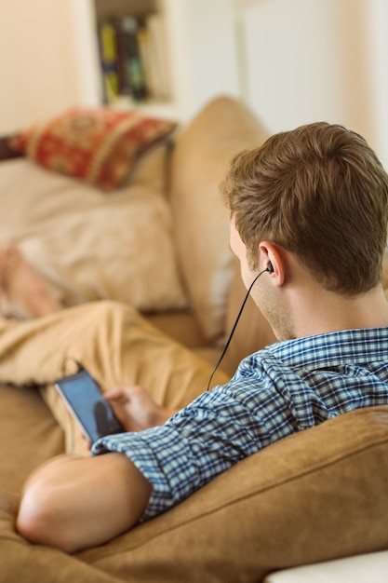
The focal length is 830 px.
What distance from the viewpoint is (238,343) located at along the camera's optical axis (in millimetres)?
1443

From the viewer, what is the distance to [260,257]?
3.24ft

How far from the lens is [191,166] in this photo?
7.57ft

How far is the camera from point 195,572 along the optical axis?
81 centimetres

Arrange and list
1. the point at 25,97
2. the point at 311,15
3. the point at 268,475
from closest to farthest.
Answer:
the point at 268,475, the point at 311,15, the point at 25,97

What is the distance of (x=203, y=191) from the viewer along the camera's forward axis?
215cm

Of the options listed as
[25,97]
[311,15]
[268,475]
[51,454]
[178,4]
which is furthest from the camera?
[25,97]

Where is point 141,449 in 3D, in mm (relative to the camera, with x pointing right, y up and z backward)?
(-55, -166, -872)

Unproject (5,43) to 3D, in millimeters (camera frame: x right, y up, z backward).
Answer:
(-791, 1038, -3465)

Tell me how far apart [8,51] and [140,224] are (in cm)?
148

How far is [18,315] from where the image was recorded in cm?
225

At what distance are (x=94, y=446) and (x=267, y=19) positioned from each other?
5.82 feet

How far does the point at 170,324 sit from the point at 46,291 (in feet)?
1.15

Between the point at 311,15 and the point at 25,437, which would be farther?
the point at 311,15

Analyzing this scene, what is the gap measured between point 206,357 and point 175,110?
52.0 inches

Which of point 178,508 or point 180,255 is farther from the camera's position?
point 180,255

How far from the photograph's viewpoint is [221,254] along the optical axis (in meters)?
1.97

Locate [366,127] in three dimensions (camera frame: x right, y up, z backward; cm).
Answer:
(42, 40, -203)

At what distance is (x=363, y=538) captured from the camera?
841mm

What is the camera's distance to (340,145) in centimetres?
93

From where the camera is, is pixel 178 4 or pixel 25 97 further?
pixel 25 97

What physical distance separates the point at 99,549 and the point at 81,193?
180 cm

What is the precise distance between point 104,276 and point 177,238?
0.77ft
